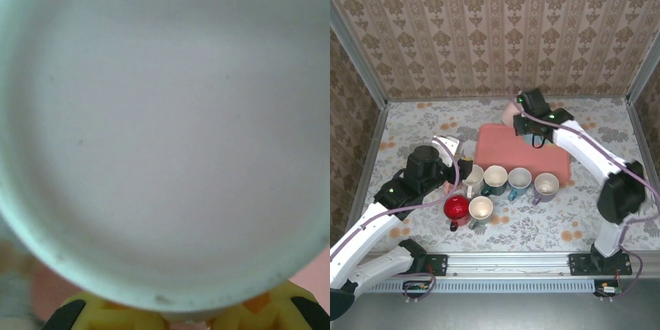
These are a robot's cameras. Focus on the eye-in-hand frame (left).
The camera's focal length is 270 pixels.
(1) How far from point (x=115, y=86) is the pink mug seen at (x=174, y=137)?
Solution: about 0.017 metres
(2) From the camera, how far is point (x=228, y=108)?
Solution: about 0.055 metres
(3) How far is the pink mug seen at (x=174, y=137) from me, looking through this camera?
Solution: about 0.055 metres
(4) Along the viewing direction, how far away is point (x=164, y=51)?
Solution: about 0.057 metres
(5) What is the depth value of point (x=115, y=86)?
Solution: about 0.057 metres
